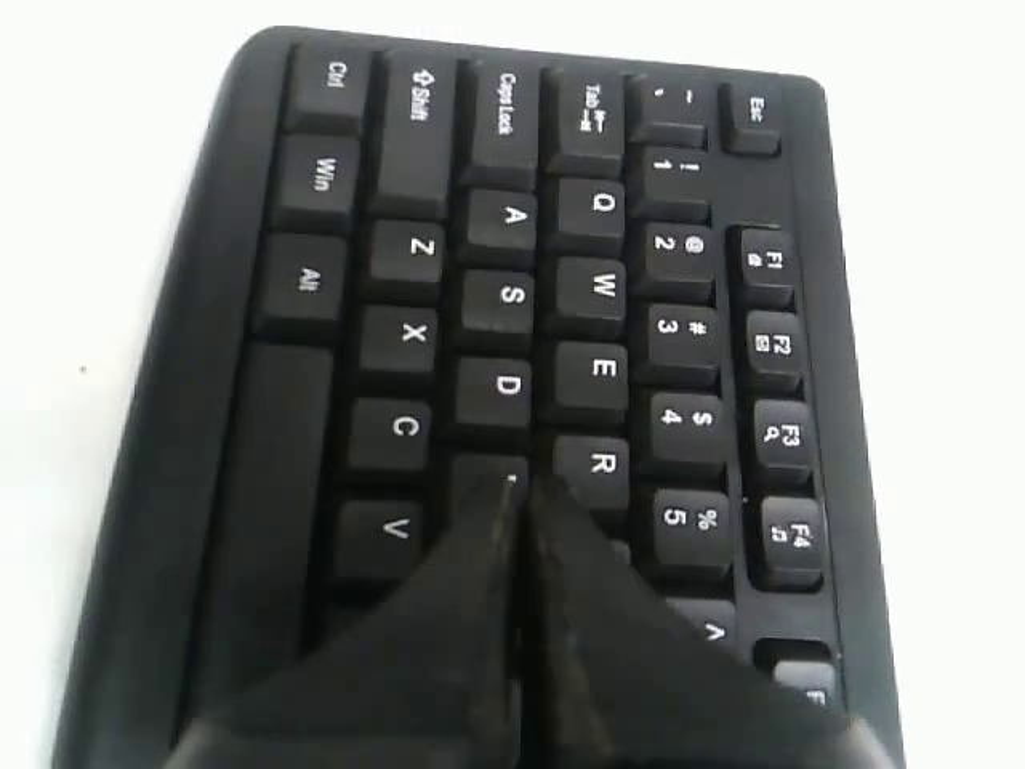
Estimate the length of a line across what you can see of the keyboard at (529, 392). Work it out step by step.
True size ≈ 14.2 cm
Opposite edges: (134, 399), (856, 388)
Size in the image = √((856 - 134)² + (399 - 388)²) = 722 px
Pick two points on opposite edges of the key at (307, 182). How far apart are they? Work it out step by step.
True size ≈ 1.6 cm
Opposite edges: (277, 179), (354, 189)
Size in the image = √((354 - 277)² + (189 - 179)²) = 78 px
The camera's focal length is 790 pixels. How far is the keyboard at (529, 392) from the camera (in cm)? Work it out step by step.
Distance from the camera = focal length · true size / size in the image = 790 · 14.2 / 722 = 15.5 cm
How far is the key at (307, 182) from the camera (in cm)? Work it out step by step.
Distance from the camera = focal length · true size / size in the image = 790 · 1.6 / 78 = 16.2 cm
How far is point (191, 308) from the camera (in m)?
0.15
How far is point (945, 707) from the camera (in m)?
0.16
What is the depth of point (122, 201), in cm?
17.6
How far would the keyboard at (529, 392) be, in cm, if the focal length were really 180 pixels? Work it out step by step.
Distance from the camera = focal length · true size / size in the image = 180 · 14.2 / 722 = 3.5 cm
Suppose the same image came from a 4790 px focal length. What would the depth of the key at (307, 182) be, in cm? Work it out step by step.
Distance from the camera = focal length · true size / size in the image = 4790 · 1.6 / 78 = 98.3 cm
